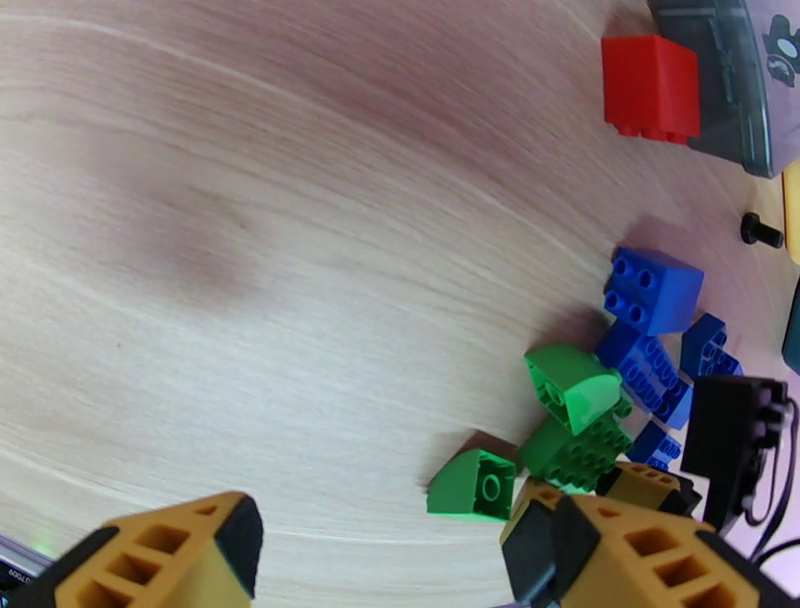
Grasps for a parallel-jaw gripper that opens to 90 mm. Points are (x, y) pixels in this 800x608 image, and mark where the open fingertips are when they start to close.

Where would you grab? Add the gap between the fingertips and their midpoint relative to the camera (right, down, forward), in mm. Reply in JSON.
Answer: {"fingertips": [[607, 21], [657, 150]], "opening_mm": 64, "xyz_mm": [99, -96, 136]}

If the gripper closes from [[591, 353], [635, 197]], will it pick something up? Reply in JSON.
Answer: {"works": false, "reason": "blocked"}

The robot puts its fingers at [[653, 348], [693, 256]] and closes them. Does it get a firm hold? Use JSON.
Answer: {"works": false, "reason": "misses"}

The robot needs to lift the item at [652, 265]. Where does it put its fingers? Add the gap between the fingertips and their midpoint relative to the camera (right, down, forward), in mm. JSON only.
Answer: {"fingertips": [[626, 334], [654, 229]], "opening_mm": 55, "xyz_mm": [116, -14, 180]}

